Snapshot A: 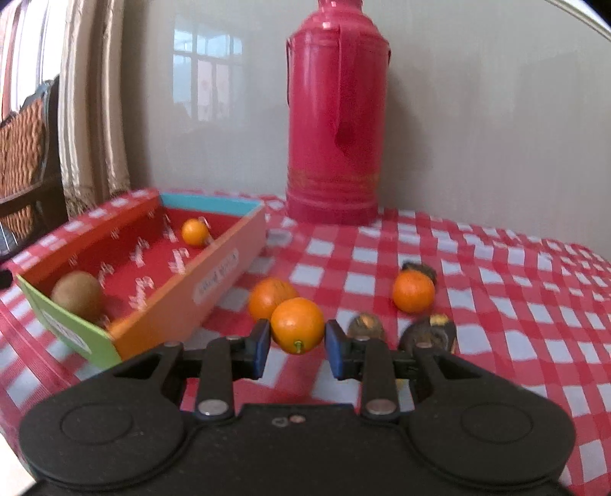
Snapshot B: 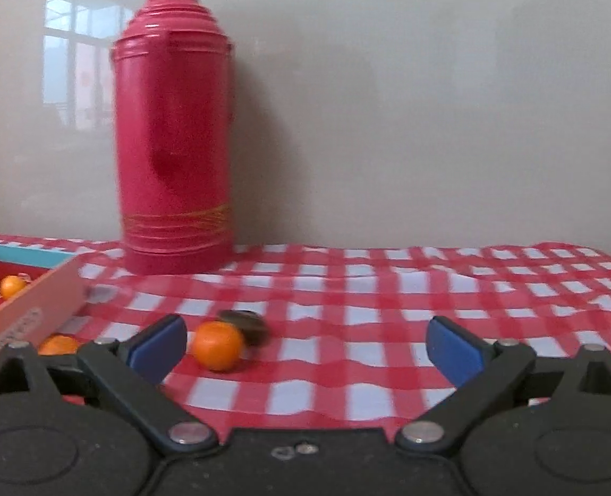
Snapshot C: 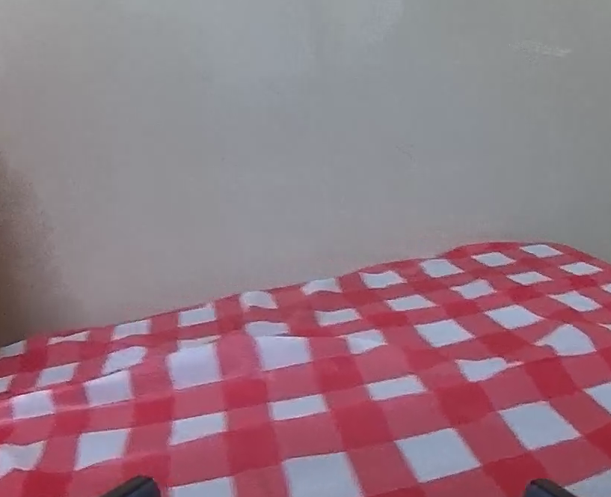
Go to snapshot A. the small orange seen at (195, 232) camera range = 32.8cm
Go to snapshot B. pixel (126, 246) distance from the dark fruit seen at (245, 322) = 23.2cm
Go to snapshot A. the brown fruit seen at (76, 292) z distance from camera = 18.4cm
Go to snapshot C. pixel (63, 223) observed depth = 46.1cm
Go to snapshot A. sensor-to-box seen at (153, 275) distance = 28.2cm
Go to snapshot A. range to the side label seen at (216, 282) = 23.7cm
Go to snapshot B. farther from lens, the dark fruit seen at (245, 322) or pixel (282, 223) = pixel (282, 223)
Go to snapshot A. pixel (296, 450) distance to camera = 4.5cm
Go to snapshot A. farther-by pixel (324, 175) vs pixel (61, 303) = 20.3cm
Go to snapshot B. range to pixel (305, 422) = 23.8cm
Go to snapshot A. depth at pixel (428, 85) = 39.3cm
